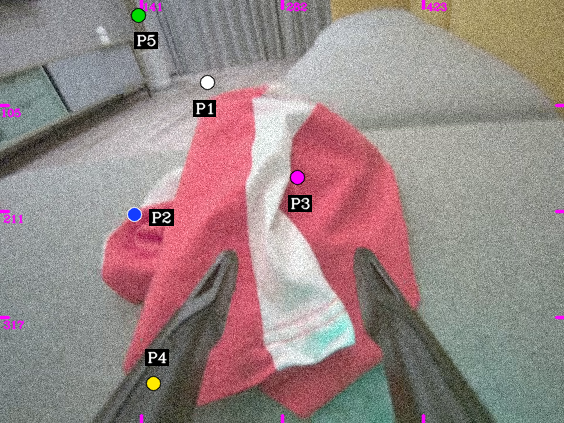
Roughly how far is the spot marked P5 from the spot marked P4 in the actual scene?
Looks like 3685 mm.
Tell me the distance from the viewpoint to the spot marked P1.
2995 mm or so.
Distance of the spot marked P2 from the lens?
Roughly 184 mm from the viewpoint.
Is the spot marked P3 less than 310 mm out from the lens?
yes
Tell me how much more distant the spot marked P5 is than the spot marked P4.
Looks like 2845 mm.
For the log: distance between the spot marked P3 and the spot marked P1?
I get 3186 mm.
